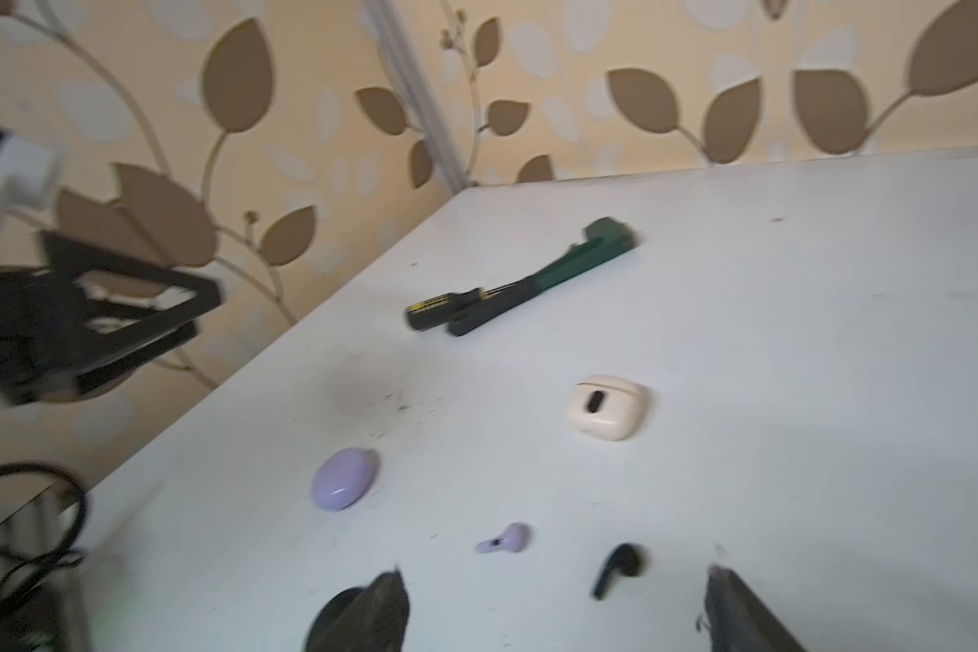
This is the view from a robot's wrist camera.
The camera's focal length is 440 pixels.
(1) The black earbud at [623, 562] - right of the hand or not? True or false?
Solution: true
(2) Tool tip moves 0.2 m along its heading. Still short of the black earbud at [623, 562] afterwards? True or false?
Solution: false
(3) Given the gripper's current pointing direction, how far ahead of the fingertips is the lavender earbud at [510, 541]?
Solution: roughly 12.9 cm
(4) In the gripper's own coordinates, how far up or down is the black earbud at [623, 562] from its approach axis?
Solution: 11.7 cm down
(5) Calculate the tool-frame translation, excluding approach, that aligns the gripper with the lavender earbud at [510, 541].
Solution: 2.5 cm left; 13.4 cm down
